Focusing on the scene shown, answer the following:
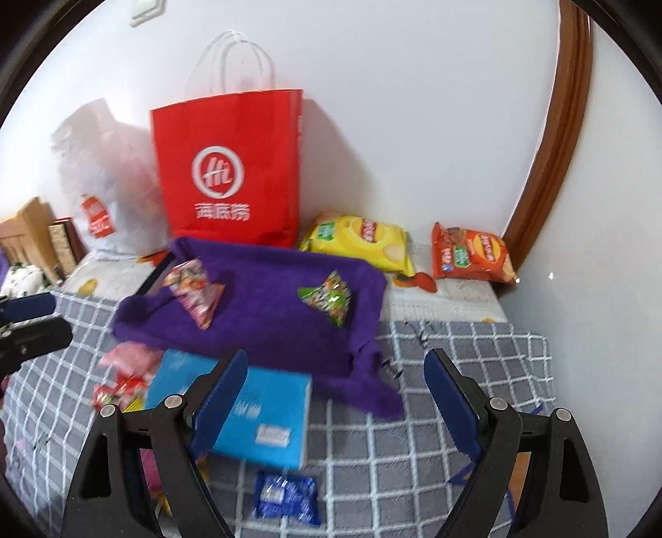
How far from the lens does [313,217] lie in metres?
0.490

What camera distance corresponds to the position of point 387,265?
1.343 ft

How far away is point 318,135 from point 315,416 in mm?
415

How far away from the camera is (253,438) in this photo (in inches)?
6.59

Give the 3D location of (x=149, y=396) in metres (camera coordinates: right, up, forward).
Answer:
(-0.175, -0.107, 0.172)

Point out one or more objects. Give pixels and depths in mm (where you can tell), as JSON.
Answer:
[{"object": "green snack packet", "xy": [329, 296], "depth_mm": 313}, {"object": "pink panda snack packet", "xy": [195, 292], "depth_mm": 290}, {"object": "orange chips bag", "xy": [472, 257], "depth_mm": 432}, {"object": "yellow chips bag", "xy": [360, 242], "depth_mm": 417}, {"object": "small blue packet", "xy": [286, 499]}, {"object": "red paper bag", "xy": [232, 170], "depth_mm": 318}]

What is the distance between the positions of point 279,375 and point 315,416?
0.070 metres

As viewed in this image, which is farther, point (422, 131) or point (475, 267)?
point (475, 267)

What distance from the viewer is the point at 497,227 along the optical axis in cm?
48.1

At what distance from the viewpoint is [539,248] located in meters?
0.412

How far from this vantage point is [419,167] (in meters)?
0.413

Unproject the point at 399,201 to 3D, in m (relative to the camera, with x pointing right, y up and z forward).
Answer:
(0.121, 0.153, 0.463)

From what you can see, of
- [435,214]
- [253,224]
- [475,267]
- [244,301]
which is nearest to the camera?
[244,301]

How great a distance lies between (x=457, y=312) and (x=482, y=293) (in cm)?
10.0

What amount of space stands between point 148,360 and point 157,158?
30.0 cm

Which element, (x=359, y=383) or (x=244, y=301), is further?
(x=244, y=301)

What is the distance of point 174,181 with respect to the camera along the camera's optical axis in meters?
0.325

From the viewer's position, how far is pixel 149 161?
347 millimetres
